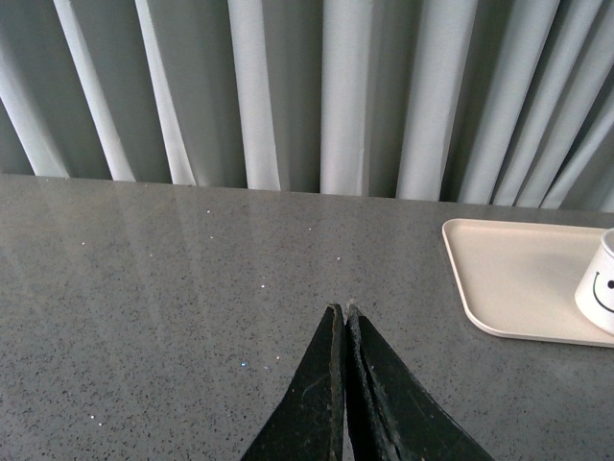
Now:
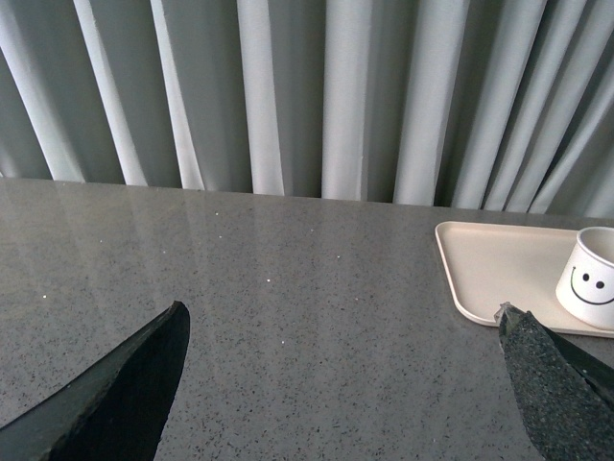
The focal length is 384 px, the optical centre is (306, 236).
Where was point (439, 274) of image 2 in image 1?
[447, 277]
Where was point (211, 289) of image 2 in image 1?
[200, 297]
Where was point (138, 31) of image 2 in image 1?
[119, 13]
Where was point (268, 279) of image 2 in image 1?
[262, 285]
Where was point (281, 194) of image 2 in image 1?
[277, 189]
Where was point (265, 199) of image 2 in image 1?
[260, 195]
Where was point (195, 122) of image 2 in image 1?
[183, 113]
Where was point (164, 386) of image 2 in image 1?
on the gripper
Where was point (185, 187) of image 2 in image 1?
[175, 182]
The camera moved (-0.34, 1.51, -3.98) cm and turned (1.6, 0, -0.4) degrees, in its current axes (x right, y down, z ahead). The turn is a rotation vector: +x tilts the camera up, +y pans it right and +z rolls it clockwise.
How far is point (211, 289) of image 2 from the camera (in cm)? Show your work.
Same point in image 1: (200, 297)
Lens distortion: small
With the camera's turn undone = (200, 297) rotated by (-1.6, 0, 0.4) degrees = (199, 307)
Parallax in y = 307 - 289 = 18 px
Pixels from centre = 307 - 236 = 71 px
Depth = (focal length × move down - pixels from centre × move ahead) / parallax = (384 × 1.51 - 71 × (-3.98)) / 18 = (579.84 - (-282.58)) / 18 = 862.42 / 18 = 47.9 cm
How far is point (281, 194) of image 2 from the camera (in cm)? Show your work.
Same point in image 1: (277, 189)
Lens distortion: small
With the camera's turn undone = (277, 189) rotated by (-1.6, 0, 0.4) degrees = (277, 200)
Parallax in y = 200 - 194 = 6 px, too small to triangulate
Depth ≈ 71.1 cm
